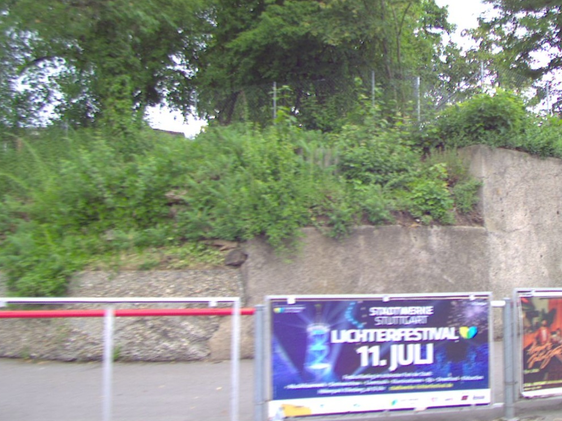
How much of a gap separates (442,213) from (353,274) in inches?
76.2

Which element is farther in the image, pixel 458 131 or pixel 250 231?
pixel 458 131

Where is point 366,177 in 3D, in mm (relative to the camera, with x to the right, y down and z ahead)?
(1380, -512, 8965)

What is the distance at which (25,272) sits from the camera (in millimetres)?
8311

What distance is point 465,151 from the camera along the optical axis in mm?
10128

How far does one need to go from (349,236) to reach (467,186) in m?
2.79

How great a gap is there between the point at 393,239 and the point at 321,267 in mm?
1253

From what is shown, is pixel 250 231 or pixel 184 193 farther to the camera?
pixel 184 193

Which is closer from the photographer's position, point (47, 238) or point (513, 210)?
point (47, 238)

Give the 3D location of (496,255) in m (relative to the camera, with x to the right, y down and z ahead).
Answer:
(3.70, 0.74, 9.25)

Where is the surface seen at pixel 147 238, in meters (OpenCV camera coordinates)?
(-1.91, 0.40, 8.39)

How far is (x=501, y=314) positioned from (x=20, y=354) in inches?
267

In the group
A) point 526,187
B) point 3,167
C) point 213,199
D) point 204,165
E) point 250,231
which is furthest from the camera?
point 3,167

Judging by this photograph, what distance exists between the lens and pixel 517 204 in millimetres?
9907

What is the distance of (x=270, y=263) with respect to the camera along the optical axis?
7.89 m

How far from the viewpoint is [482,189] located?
9593 mm

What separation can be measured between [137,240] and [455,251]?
4.93 meters

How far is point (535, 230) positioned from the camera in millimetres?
10106

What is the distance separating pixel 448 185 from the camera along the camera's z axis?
898cm

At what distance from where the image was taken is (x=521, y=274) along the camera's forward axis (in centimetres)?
956

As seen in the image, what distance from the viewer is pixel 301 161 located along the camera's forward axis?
8.23 metres

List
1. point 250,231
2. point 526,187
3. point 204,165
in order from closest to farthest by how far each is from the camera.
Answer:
point 250,231 → point 204,165 → point 526,187

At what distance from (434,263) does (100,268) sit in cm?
490
